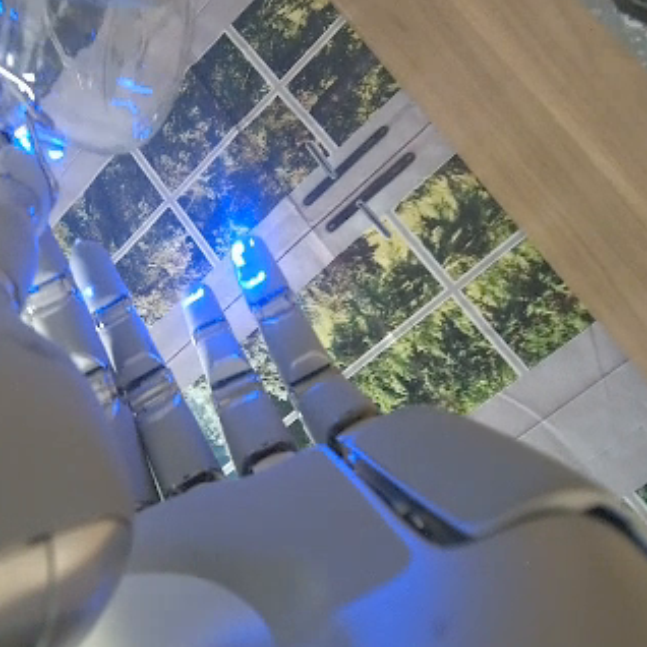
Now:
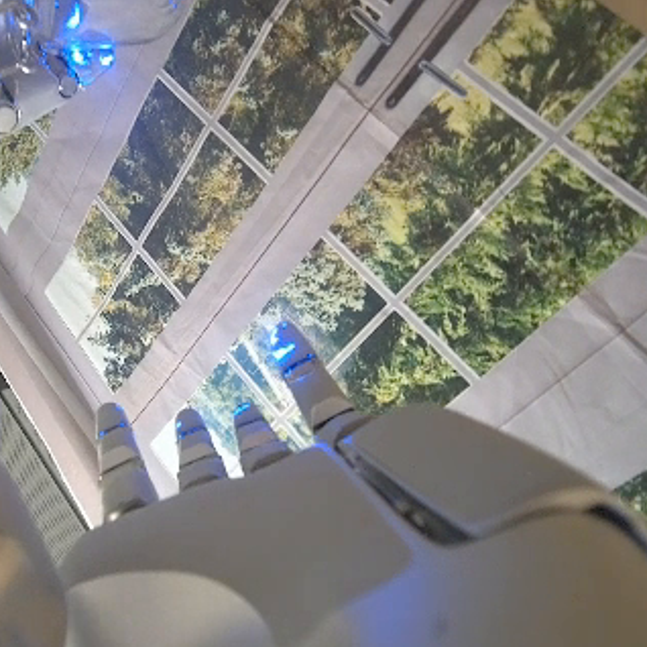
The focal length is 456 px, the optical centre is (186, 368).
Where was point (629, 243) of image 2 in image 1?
[500, 385]
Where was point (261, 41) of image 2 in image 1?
[226, 143]
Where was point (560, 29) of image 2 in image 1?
[463, 206]
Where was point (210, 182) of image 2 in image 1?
[161, 253]
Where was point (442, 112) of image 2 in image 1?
[370, 246]
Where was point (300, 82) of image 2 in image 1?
[256, 187]
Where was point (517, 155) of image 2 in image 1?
[425, 296]
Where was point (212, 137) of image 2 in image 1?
[169, 213]
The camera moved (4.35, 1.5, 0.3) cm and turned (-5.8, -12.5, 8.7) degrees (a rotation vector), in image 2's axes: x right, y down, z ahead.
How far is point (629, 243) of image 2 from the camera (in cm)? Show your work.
In image 1: (500, 385)
Lens distortion: small, but non-square pixels can throw off triangulation
Depth ≈ 42.0 cm
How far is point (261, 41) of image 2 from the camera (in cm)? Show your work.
In image 1: (226, 143)
Lens distortion: small, but non-square pixels can throw off triangulation
Depth ≈ 57.0 cm
